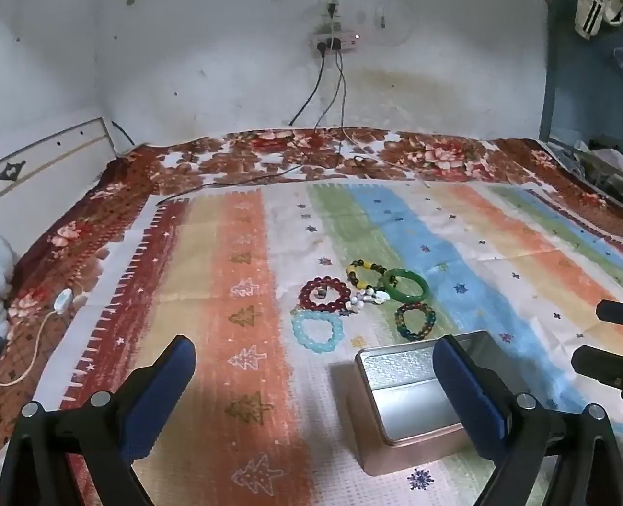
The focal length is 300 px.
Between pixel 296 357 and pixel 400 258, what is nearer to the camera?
pixel 296 357

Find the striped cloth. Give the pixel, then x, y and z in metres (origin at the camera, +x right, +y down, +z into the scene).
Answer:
[524, 247], at (0.469, -0.013, 0.526)

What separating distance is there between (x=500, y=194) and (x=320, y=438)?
36.32 inches

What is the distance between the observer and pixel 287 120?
1100 mm

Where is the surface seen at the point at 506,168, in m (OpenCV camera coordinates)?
(0.807, -0.355, 0.992)

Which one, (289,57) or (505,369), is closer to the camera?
(505,369)

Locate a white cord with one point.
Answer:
[63,301]

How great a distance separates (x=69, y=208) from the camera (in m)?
0.641

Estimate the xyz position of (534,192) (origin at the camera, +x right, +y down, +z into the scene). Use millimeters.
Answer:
(863, -237, 883)

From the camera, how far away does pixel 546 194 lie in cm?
87.1

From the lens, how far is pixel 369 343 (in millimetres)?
331

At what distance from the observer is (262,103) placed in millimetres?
1052

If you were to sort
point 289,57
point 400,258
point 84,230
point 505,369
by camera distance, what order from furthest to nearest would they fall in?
point 289,57 > point 84,230 > point 400,258 > point 505,369

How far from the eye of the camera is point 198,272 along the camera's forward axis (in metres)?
0.446

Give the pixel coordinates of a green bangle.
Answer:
(405, 285)

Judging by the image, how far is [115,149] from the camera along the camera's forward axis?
969 millimetres

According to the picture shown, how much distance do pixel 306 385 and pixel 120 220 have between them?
598 mm

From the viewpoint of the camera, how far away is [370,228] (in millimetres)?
583

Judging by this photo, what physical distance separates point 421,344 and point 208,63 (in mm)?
1187

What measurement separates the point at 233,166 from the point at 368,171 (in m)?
0.434

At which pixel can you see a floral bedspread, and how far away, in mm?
(404,147), 1025 mm
